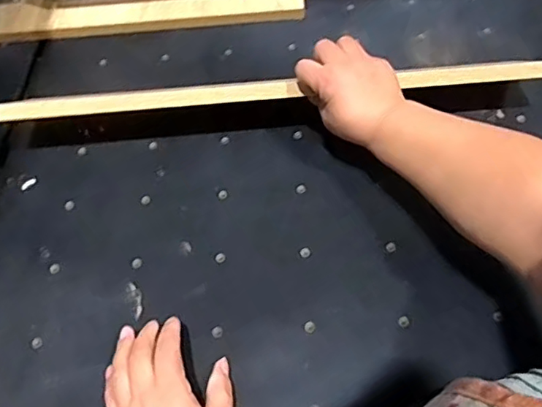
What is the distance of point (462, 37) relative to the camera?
0.667 meters

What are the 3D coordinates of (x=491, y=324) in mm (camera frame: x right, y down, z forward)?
(191, 104, 466)

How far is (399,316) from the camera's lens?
18.78 inches

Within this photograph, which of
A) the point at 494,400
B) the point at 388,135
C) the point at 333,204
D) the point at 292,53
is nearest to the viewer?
the point at 494,400

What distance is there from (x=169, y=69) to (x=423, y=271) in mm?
407

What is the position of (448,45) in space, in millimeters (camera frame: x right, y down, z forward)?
(219, -194, 662)

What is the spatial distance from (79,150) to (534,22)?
57.8 centimetres

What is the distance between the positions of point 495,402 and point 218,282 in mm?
287

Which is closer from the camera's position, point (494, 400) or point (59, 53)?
point (494, 400)

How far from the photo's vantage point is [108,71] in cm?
69.3

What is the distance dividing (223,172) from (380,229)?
7.08 inches

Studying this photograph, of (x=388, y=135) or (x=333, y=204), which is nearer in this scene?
(x=388, y=135)

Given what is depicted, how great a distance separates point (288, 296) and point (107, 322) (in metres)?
0.167

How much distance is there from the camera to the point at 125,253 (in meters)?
0.538

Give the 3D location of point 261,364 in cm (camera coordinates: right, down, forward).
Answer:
(-0.8, 13.9, 46.8)

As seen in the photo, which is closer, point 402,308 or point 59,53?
point 402,308

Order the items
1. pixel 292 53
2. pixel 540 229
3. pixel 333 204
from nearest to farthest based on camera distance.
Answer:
1. pixel 540 229
2. pixel 333 204
3. pixel 292 53

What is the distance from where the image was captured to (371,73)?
0.510 metres

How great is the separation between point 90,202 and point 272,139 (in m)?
0.206

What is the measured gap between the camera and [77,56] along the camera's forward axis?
712mm

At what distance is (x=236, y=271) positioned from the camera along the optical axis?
515 millimetres

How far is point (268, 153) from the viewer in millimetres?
594

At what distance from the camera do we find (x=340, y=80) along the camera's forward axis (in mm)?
503
